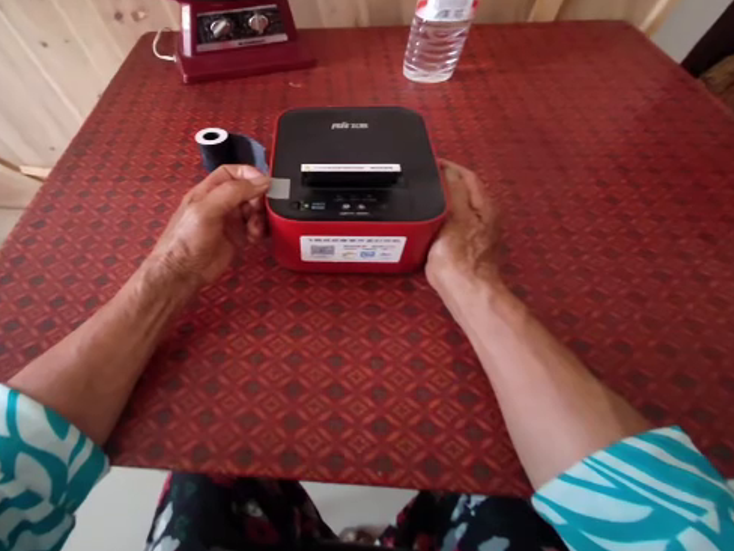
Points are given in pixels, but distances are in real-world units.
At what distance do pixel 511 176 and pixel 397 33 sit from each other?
0.377m

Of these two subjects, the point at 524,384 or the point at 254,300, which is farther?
the point at 254,300

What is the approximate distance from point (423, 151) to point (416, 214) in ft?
0.239

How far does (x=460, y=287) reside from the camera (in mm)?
361

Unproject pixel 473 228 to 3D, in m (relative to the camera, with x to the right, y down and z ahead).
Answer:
(0.072, -0.045, 0.355)

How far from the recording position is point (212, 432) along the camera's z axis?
33.1 centimetres

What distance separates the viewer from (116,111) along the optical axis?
505 mm

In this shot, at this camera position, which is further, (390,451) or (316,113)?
(316,113)

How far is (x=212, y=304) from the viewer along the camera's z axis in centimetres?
37.8

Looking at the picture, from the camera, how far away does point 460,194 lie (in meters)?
0.368

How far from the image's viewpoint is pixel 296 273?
0.401 meters

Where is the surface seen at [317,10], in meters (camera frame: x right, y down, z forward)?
(-0.071, -0.585, 0.710)

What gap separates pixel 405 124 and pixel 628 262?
23.3cm

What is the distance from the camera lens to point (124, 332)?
300mm

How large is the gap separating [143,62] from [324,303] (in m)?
0.524

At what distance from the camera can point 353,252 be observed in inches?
14.01

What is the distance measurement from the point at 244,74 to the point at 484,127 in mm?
312

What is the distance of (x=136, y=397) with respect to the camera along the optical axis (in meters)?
0.338

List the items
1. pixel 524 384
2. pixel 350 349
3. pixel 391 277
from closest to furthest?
pixel 524 384
pixel 350 349
pixel 391 277

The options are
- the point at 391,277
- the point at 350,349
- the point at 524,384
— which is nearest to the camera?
the point at 524,384

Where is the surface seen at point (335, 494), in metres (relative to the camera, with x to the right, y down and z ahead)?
(-0.084, 0.596, 1.212)

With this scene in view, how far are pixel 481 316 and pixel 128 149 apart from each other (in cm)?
40.4
